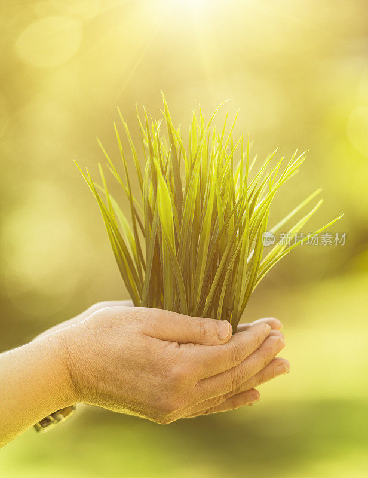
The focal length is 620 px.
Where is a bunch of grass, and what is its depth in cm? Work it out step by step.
Position in the image: (195, 217)
Endpoints: (163, 99), (235, 327)
Span in the image = sqrt((235 - 163)^2 + (327 - 99)^2) = 239 px
Actual span: about 17.3 cm
Depth = focal length * actual span / span in the image = 620 * 17.3 / 239 = 44.9 cm
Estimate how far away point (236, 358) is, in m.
0.43
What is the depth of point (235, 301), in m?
0.46
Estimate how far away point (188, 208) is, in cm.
42.6
